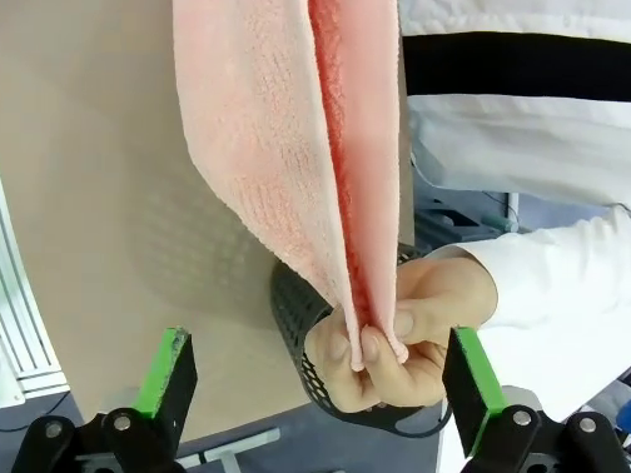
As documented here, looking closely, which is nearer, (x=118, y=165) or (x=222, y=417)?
(x=118, y=165)

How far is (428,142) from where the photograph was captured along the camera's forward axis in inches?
27.47

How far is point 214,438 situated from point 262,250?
1.455m

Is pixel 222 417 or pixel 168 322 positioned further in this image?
pixel 222 417

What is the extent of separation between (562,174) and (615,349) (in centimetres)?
111.0

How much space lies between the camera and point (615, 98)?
38.4 centimetres

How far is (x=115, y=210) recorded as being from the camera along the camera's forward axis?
21.66 inches

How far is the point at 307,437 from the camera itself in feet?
6.437

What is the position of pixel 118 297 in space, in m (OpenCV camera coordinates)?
(-0.271, 0.085, 0.581)

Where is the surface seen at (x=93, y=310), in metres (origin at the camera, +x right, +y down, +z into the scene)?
(-0.307, 0.105, 0.572)

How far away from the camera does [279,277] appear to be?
25.31 inches

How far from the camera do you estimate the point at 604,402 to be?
2228 millimetres

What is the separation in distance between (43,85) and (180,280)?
323 millimetres

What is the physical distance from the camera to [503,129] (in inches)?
21.63

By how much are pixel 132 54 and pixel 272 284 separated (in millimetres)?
377

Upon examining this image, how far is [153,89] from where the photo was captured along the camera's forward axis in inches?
20.77

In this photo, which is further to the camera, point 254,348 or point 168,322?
point 254,348
